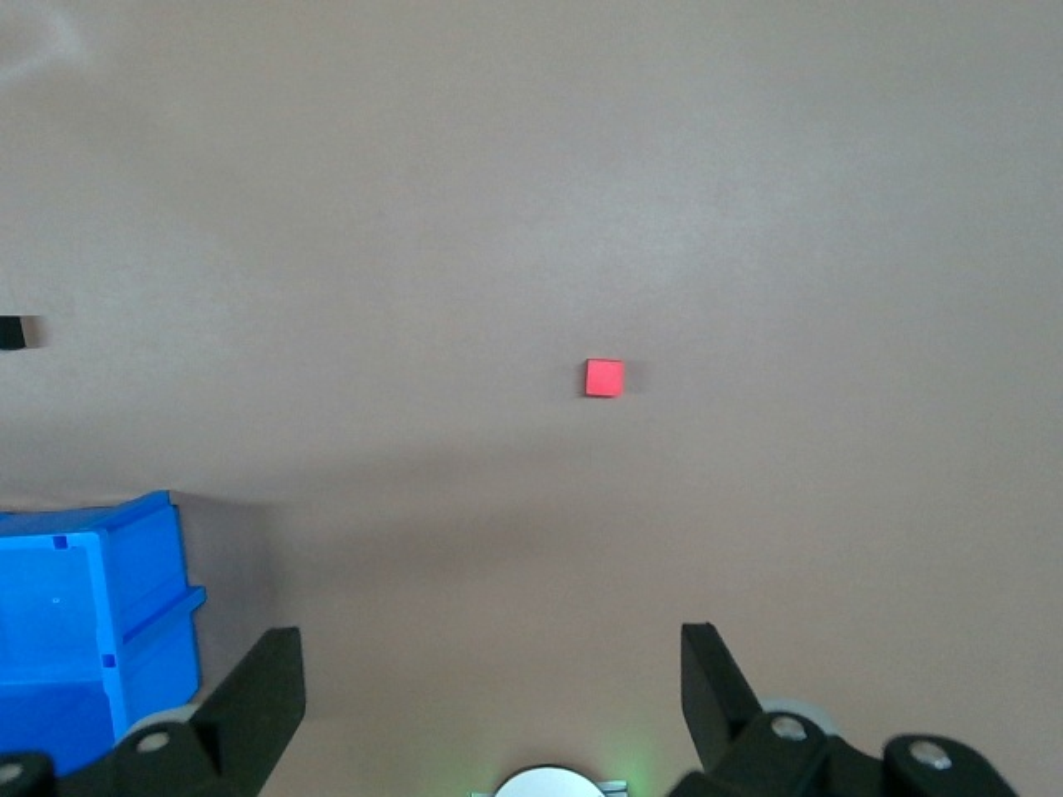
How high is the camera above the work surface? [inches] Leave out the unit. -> 27.1
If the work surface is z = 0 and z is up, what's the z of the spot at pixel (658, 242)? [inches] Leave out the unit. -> 0.0
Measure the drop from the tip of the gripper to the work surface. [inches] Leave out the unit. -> 21.0
